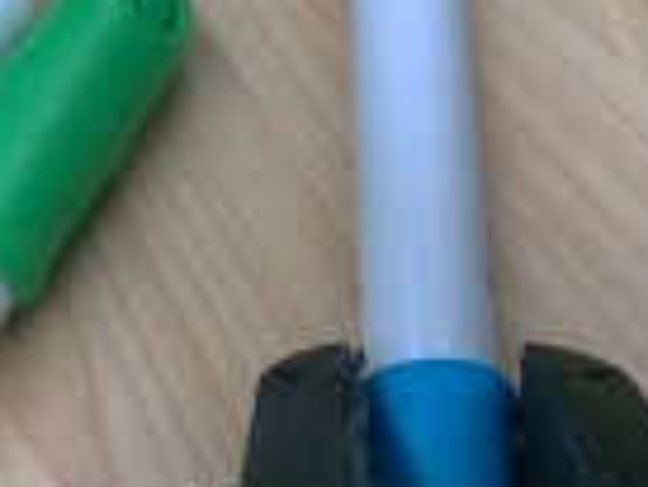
Query: Does the green-capped marker at (40, 125) appear deeper in the image than pixel (588, 361)? (Y/N)
Result: Y
Query: I'd like the distance from the camera to pixel (394, 158). Report lengths in cm.
Result: The camera is 10.2 cm from pixel (394, 158).
Query: For this image, determine the depth of the light blue marker at (423, 196). Report lengths in cm.
Result: That's 10.0 cm.
Query: What's the camera depth reading for pixel (499, 191), in cm?
Result: Approximately 13.0 cm.
Query: What is the distance between the camera and pixel (342, 248), in cm?
Result: It's about 12.7 cm away.
Query: What's the z-distance of pixel (437, 49) from the camera, in cm?
Result: Roughly 11.2 cm.
Query: How far off is pixel (432, 191) from whoever took this picture, in cm?
Result: Around 10.0 cm.
Query: More than 8 cm between the camera and pixel (248, 276)? (Y/N)
Result: Y
